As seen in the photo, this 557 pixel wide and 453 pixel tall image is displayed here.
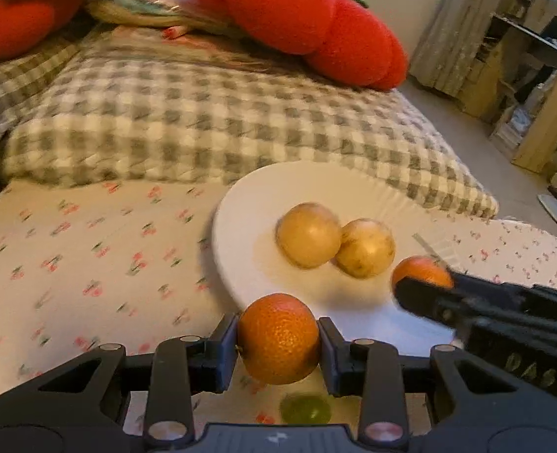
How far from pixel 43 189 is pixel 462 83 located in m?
2.473

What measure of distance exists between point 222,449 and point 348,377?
0.175ft

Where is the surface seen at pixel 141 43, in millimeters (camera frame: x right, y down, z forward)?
(-175, -235, 405)

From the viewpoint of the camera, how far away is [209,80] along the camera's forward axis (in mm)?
380

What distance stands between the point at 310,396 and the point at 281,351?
10.7 cm

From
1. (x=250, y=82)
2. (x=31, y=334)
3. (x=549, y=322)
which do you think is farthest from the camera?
(x=250, y=82)

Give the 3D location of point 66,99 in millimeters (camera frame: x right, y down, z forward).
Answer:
(-208, -127, 303)

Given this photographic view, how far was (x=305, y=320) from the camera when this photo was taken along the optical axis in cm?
13.3

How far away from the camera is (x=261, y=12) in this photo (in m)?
0.375

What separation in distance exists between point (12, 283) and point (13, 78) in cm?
26.8

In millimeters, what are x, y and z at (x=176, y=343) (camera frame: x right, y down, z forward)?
(-30, 34, 100)

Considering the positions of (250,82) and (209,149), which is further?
(250,82)

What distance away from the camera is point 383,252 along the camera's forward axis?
0.293m

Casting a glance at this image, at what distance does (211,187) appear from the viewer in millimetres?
348

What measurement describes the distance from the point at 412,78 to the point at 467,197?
2.199m

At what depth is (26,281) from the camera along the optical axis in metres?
0.232

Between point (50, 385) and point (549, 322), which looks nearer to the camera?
point (50, 385)

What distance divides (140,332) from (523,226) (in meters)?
0.547

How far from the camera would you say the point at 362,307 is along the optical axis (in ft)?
0.940

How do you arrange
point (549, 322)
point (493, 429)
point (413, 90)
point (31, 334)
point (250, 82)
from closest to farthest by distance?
point (493, 429) < point (549, 322) < point (31, 334) < point (250, 82) < point (413, 90)

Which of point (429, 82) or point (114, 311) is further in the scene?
point (429, 82)

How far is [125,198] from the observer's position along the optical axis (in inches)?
12.38

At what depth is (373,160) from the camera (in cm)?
39.4
